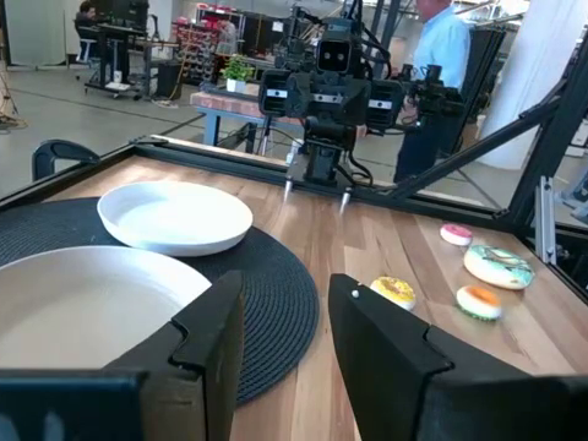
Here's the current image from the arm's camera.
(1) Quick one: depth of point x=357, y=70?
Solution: About 58.5 cm.
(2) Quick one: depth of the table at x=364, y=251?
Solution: About 56.0 cm.
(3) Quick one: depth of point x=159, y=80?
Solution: About 449.7 cm.
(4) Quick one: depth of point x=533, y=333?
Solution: About 45.3 cm.
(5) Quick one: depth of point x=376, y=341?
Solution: About 7.9 cm.
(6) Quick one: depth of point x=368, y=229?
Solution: About 64.1 cm.
